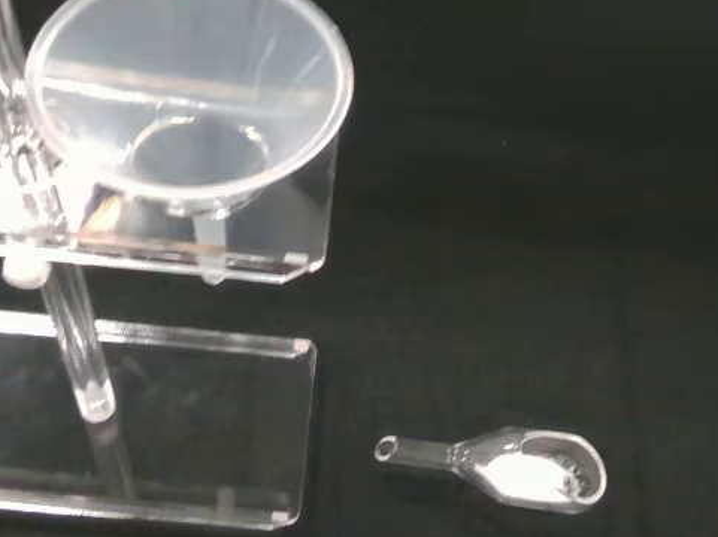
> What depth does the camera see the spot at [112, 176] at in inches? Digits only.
9.6
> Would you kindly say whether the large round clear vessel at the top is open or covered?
The large round vessel is open at the top.
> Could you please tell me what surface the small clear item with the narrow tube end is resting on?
On a black surface.
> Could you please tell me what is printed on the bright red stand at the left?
The stand at the left is actually clear and see-through, not bright red, and no printing can be seen on it.
